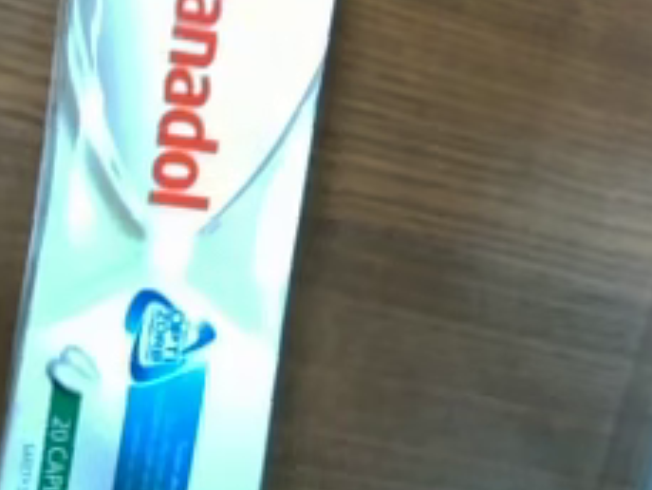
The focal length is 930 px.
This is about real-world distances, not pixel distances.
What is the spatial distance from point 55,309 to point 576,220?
4.87 inches

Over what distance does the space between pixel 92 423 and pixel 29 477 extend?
0.015 m

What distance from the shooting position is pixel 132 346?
0.170 meters

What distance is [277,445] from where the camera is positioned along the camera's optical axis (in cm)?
21.2

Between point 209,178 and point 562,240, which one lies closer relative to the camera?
point 209,178

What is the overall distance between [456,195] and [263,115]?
0.061 metres

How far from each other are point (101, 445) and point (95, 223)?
4.2 centimetres

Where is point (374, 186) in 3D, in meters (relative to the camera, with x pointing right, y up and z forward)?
(0.010, 0.013, 0.209)

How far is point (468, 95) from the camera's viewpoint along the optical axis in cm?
21.2

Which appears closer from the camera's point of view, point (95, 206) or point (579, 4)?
point (95, 206)

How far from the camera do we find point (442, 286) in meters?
0.217

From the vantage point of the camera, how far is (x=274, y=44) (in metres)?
0.171

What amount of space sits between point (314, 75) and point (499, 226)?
0.220ft

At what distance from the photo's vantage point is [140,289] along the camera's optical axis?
16.9 cm

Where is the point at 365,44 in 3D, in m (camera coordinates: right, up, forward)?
(0.008, 0.044, 0.203)

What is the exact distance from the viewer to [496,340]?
22.3 cm

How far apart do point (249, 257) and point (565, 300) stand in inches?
3.48

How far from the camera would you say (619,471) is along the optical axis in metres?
0.237

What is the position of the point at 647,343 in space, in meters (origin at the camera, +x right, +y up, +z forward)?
(0.078, -0.024, 0.234)

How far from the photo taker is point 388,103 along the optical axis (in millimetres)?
207

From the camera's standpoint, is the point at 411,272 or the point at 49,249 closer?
the point at 49,249
